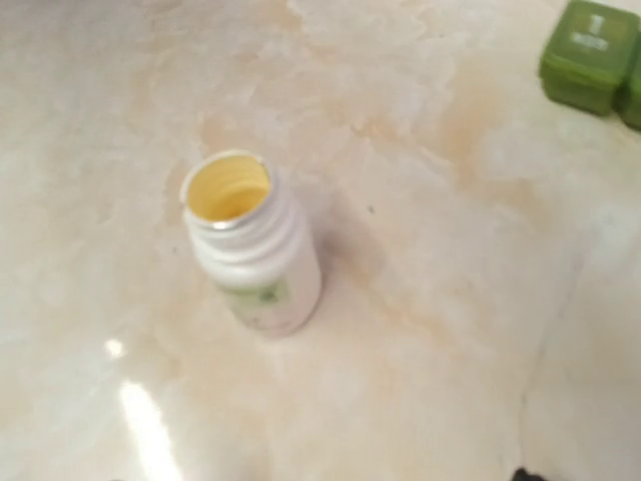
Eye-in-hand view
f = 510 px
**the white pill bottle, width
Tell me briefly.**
Just about 1.0 in.

